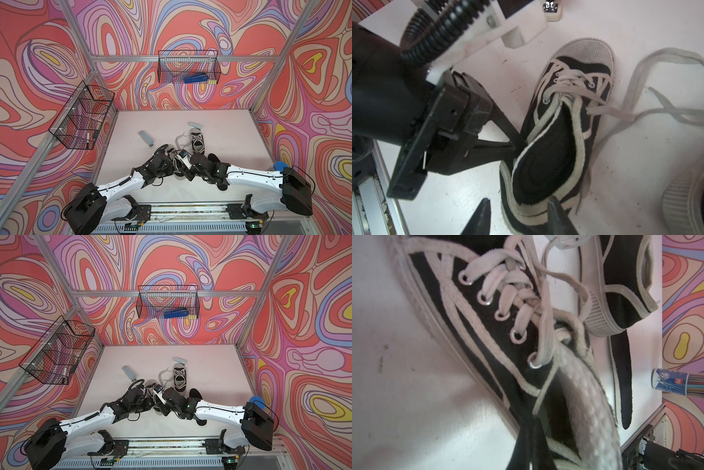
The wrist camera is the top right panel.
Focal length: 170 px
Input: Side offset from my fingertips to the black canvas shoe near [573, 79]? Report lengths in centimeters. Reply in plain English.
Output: 5.9 centimeters right or so.
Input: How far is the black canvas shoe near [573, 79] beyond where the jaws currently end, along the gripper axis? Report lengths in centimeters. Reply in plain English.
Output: 12.6 centimeters ahead.
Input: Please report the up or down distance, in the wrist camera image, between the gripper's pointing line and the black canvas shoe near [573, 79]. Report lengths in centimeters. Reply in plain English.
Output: Should be 3.4 centimeters up.
